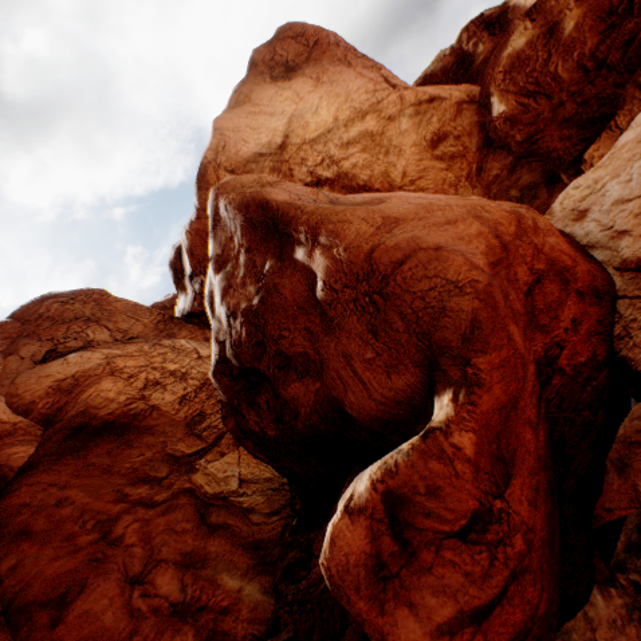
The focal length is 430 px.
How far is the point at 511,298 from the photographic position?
7370mm

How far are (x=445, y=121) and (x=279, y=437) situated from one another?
18.2 metres

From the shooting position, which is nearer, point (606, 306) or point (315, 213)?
point (315, 213)

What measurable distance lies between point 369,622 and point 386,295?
16.5ft

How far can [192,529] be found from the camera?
12896 millimetres

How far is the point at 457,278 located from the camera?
20.5ft

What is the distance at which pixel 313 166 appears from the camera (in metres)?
22.1

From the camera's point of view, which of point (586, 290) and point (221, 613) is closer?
point (586, 290)

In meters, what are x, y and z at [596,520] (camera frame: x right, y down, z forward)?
(7.48, 5.45, 11.29)

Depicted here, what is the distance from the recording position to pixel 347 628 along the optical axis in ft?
24.3

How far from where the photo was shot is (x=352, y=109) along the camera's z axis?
21.9m

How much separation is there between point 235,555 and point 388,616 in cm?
810

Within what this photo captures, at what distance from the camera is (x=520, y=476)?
6.63m

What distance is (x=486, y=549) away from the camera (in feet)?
20.1

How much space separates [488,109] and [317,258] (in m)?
19.0

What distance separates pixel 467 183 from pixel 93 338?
21.0 metres

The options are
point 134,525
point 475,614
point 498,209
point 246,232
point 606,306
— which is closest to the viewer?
point 475,614

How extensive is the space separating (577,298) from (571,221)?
3.84m

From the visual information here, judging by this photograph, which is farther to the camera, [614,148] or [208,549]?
[208,549]

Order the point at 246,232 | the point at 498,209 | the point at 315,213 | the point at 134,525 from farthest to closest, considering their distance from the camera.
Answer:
the point at 134,525 > the point at 246,232 > the point at 498,209 > the point at 315,213

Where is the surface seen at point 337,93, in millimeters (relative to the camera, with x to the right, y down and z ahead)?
(877, -11745, 22830)

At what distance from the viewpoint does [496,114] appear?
70.2 ft

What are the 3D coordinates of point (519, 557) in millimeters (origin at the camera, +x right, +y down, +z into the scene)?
(3059, 3640, 6379)
